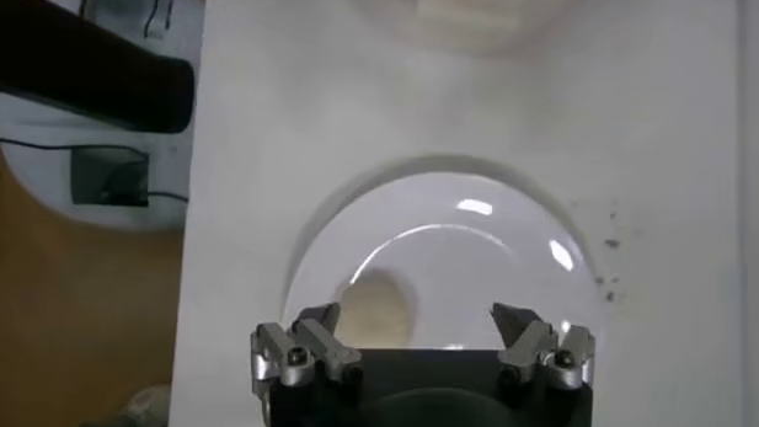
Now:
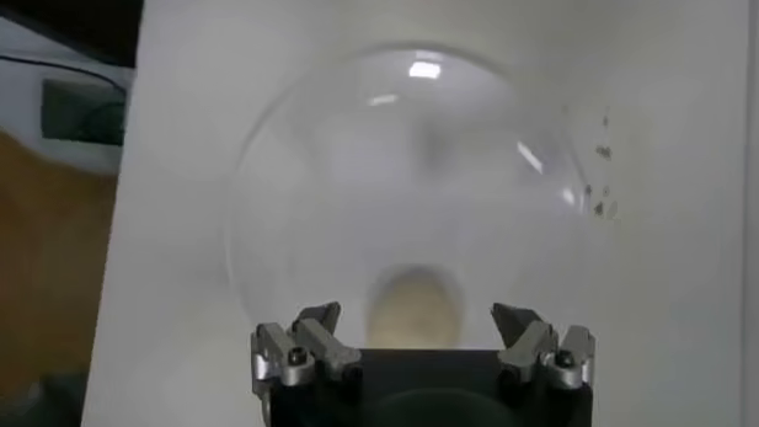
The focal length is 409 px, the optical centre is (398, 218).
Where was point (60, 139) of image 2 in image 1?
[90, 204]
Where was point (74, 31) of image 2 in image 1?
[101, 109]
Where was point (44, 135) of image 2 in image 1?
[75, 202]
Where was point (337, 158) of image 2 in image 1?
[374, 269]
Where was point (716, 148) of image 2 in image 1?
[714, 231]
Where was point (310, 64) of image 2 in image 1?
[344, 182]
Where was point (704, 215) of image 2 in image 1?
[705, 294]
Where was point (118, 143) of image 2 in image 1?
[141, 204]
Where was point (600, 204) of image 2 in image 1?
[610, 292]
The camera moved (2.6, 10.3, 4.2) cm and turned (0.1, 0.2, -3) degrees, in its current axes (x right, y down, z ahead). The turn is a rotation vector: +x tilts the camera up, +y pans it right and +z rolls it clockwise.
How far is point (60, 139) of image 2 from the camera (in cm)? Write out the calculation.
In image 1: (90, 204)
Lens distortion: small
Without the rotation = (90, 204) rotated by (-0.1, -0.2, 3) degrees = (89, 189)
Parallax in y = 189 − 139 = 50 px
Pixels from centre = 189 − 218 = -29 px
Depth = (focal length × move down − pixels from centre × move ahead) / parallax = (409 × 10.3 − (-29) × 4.2) / 50 = (4212.7 − (-121.8)) / 50 = 4334.5 / 50 = 86.7 cm
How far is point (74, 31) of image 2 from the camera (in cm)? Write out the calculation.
In image 1: (101, 109)
Lens distortion: small
Without the rotation = (101, 109) rotated by (-0.1, -0.2, 3) degrees = (105, 94)
Parallax in y = 94 − 31 = 63 px
Pixels from centre = 94 − 218 = -124 px
Depth = (focal length × move down − pixels from centre × move ahead) / parallax = (409 × 10.3 − (-124) × 4.2) / 63 = (4212.7 − (-520.8)) / 63 = 4733.5 / 63 = 75.1 cm
